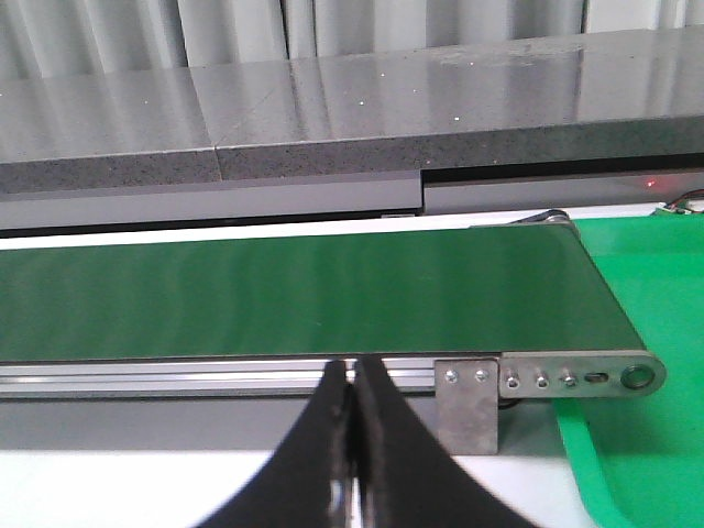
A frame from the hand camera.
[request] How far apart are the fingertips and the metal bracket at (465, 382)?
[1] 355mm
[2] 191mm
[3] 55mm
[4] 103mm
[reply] 2
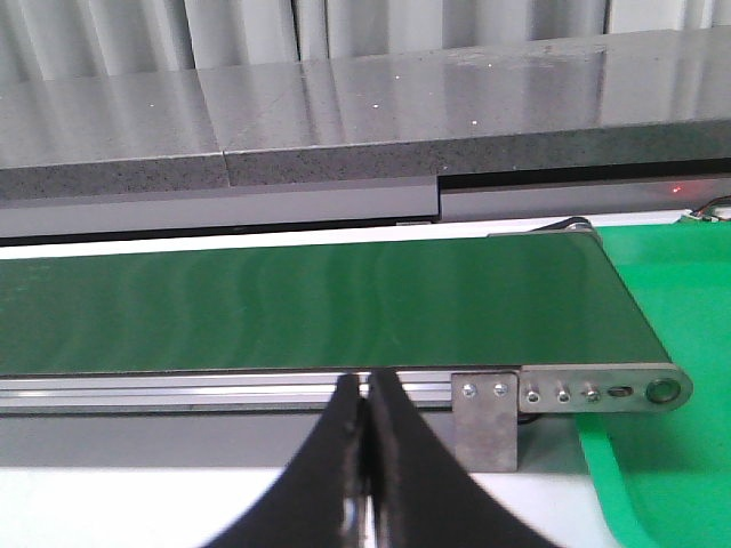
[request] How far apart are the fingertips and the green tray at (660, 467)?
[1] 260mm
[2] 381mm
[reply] 1
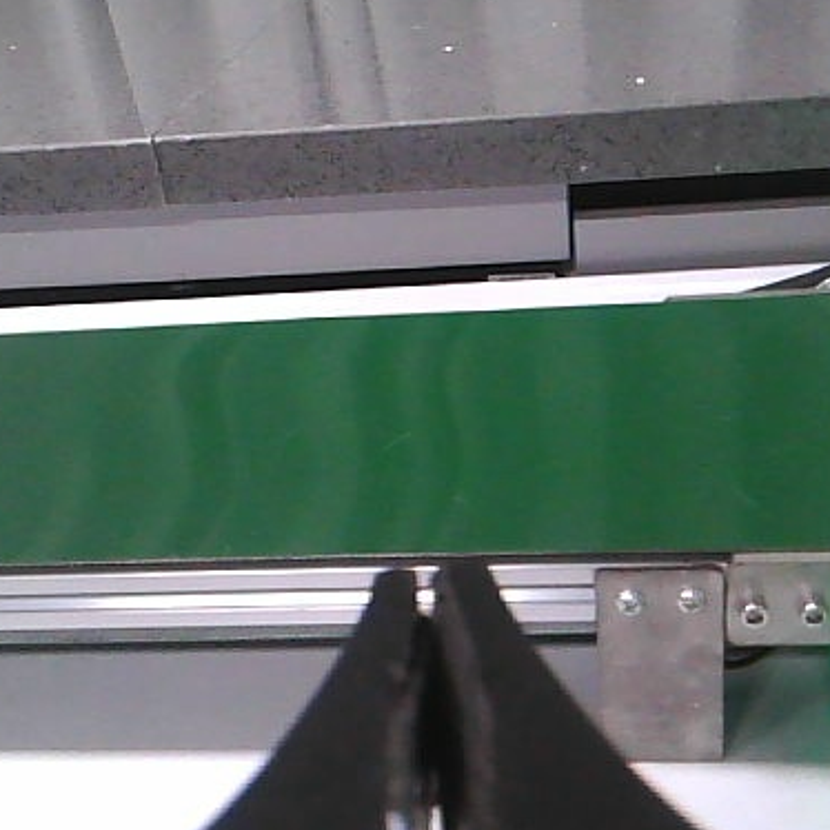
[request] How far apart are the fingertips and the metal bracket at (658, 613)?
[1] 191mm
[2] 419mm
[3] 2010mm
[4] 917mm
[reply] 1
